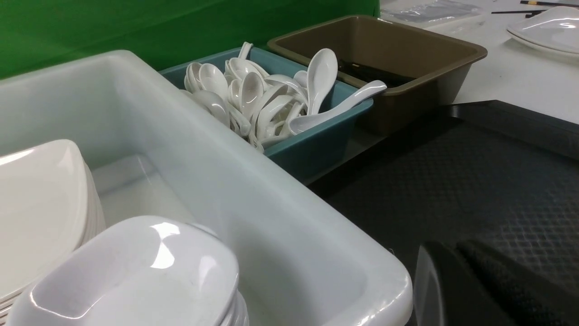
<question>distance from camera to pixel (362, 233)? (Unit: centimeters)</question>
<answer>Approx. 25.3 cm.</answer>
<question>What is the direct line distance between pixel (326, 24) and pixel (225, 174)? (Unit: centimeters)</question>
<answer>Approx. 52.1 cm.</answer>
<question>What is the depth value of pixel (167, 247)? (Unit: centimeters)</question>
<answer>Approx. 29.6 cm.</answer>
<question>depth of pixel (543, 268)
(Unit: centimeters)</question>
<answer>Approx. 39.8 cm.</answer>
